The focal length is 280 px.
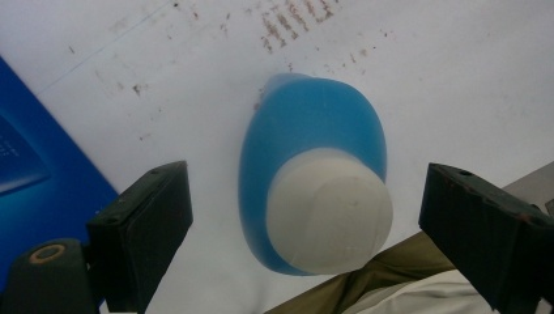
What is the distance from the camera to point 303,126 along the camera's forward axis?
0.086 m

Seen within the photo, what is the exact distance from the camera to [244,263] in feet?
0.958

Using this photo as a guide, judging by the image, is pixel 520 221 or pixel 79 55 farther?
pixel 79 55

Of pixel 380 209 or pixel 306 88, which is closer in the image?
pixel 380 209

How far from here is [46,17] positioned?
8.64 inches

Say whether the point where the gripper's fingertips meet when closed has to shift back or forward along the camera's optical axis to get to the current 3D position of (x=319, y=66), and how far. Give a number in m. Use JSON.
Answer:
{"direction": "forward", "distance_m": 0.129}

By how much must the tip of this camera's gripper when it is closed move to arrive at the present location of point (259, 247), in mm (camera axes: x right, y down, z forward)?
(-16, 26, -10)

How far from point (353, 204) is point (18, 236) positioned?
0.698 feet

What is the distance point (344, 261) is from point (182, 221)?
5.6cm

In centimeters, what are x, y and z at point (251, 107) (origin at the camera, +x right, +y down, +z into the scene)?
(-2.2, -4.3, 24.9)

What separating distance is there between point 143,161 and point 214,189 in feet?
0.225

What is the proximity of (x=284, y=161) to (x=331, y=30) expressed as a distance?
191mm

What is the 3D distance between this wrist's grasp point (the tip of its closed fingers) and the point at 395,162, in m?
0.189

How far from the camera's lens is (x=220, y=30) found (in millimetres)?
230

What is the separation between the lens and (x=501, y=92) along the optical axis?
0.260 meters

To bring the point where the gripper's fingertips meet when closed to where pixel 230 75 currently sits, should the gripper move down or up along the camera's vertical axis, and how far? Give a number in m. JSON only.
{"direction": "up", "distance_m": 0.077}

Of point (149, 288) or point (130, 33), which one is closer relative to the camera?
point (149, 288)

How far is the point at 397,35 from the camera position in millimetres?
240

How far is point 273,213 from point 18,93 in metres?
0.258

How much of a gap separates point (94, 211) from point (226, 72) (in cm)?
15.6

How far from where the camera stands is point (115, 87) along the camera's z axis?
9.31 inches

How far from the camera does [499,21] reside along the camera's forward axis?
24.2 centimetres

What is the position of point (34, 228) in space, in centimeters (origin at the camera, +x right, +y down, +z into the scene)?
(-15.9, 4.6, 18.5)

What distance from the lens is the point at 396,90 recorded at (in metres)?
0.253

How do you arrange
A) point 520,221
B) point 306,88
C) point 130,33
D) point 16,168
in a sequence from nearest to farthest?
point 520,221 < point 306,88 < point 16,168 < point 130,33

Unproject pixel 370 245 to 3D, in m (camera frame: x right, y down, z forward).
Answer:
(0.022, 0.021, 0.066)

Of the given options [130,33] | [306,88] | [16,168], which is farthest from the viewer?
[130,33]
